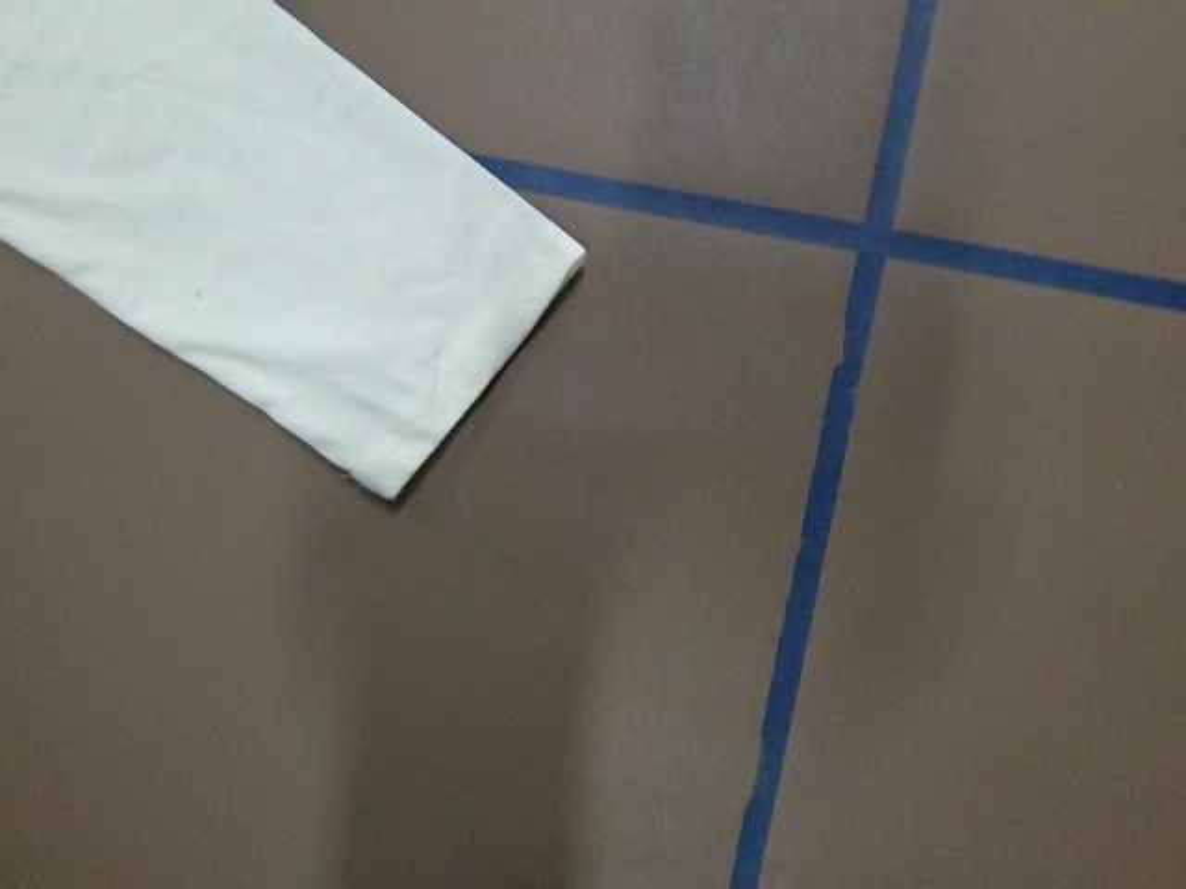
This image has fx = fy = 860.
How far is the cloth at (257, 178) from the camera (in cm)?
32.1
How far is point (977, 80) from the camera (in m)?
0.305
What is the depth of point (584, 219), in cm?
31.6
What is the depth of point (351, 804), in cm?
32.4
